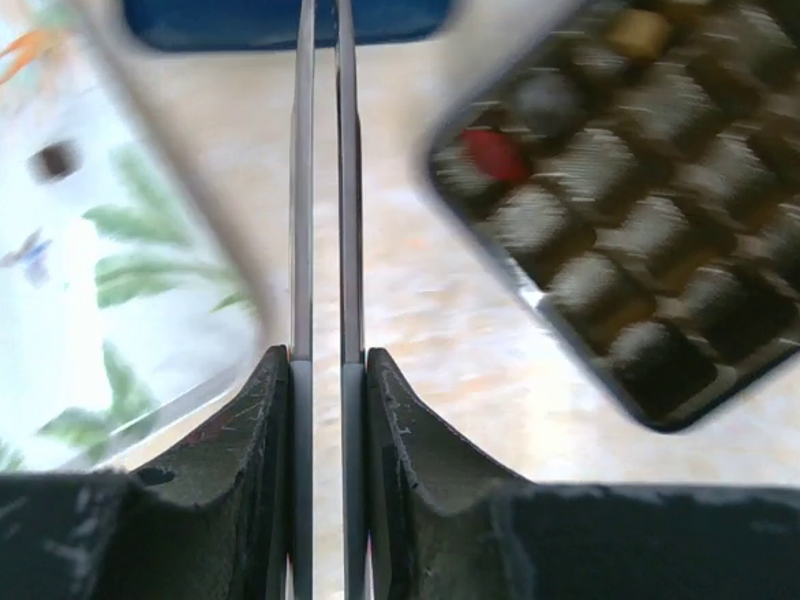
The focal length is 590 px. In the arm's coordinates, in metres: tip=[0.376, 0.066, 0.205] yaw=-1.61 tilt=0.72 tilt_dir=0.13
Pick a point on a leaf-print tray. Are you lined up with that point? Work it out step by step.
Leaf-print tray: at (62, 323)
Spot straight below the gripper: (389, 260)
Error right in the picture ≈ -0.201 m
Error up in the picture ≈ -0.043 m
Picture right, in the arm's axes = (cos(yaw), sin(yaw)) = (cos(-1.61), sin(-1.61)) = (-0.039, -0.999)
Picture up, in the arm's axes = (-sin(yaw), cos(yaw)) = (0.999, -0.039)
Move = error right * picture right + error up * picture up = -0.201 * (-0.039, -0.999) + (-0.043) * (0.999, -0.039) = (-0.035, 0.202) m
Goal = tip + move = (0.376, 0.066) + (-0.035, 0.202) = (0.341, 0.268) m
Length of the move = sqrt((-0.035)^2 + 0.202^2) = 0.205 m
Lined up (within 0.02 m)? 0.205 >= 0.02, so no
